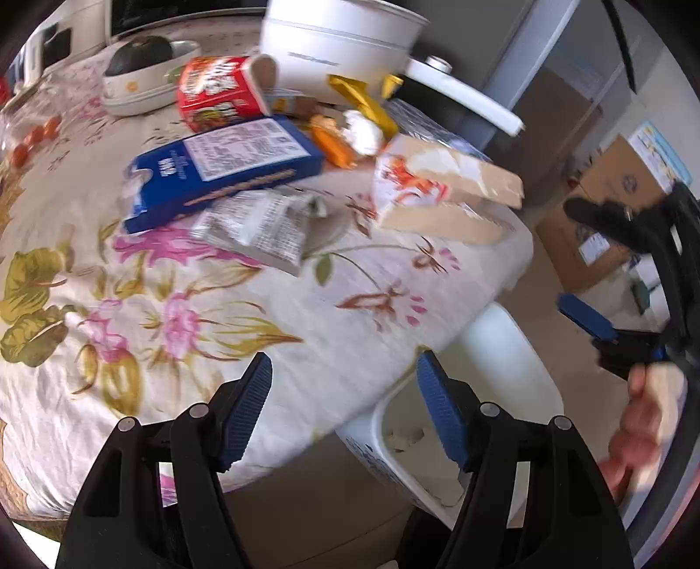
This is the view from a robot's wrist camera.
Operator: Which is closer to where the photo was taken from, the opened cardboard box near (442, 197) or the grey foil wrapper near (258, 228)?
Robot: The grey foil wrapper, by the look of it.
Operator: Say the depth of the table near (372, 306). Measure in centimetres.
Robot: Its depth is about 18.4 cm.
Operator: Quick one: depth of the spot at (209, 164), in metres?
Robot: The depth is 0.175 m.
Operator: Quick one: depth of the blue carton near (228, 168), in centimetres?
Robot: It's roughly 17.8 cm from the lens.
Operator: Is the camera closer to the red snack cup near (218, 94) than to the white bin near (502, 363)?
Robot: yes
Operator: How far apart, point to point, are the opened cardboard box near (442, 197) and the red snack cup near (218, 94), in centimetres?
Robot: About 21.5 cm.
